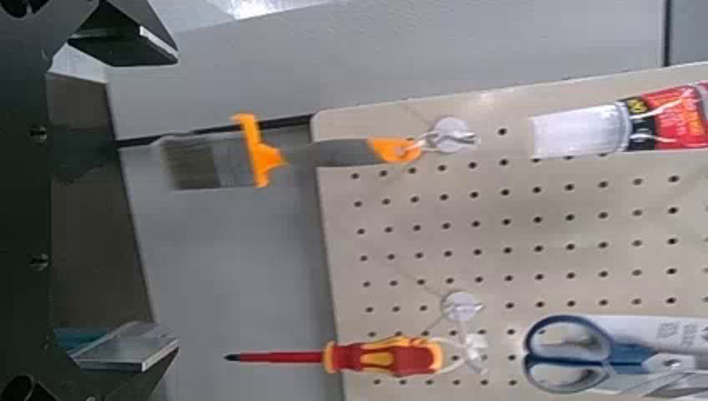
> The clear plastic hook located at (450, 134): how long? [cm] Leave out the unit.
5
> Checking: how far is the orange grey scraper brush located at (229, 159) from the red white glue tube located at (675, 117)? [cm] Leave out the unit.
32
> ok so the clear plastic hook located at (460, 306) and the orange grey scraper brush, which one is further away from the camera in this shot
clear plastic hook
